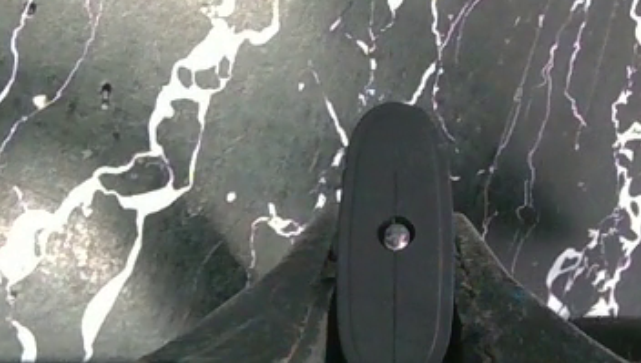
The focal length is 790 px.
Question: Estimate the true distance between point x=356, y=30 and point x=590, y=90.
(1) 0.120 m
(2) 0.059 m
Answer: 1

Question: what depth is point x=521, y=247 at
(1) 0.314 m
(2) 0.736 m
(3) 0.481 m
Answer: 1

Question: What is the depth value of point x=175, y=203?
(1) 0.232 m
(2) 0.441 m
(3) 0.838 m
(4) 0.122 m
Answer: 1

Question: Judge whether point x=177, y=259 lies more than 0.2 m away from the camera.
(1) No
(2) Yes
Answer: 2

Question: how much behind point x=274, y=340 is point x=170, y=280
(1) 0.600 m
(2) 0.300 m
(3) 0.150 m
Answer: 3

Question: Is it point x=590, y=90 or point x=356, y=30 that's farther from the camera?
(1) point x=356, y=30
(2) point x=590, y=90
Answer: 2

